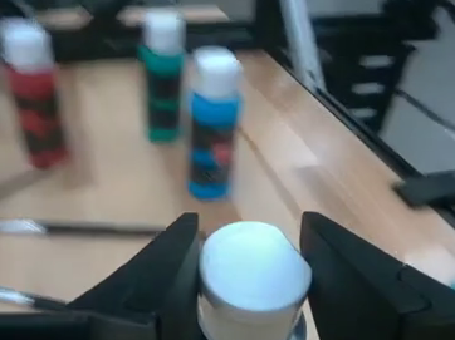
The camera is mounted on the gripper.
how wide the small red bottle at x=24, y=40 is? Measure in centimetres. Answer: It measures about 2.7 cm.
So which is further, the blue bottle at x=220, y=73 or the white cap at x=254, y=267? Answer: The blue bottle.
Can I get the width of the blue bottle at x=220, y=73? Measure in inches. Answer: Approximately 1.1 in.
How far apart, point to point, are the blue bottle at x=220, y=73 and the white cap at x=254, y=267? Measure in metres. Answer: Close to 0.164 m.
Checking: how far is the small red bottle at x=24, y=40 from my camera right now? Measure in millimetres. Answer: It's 258 mm away.
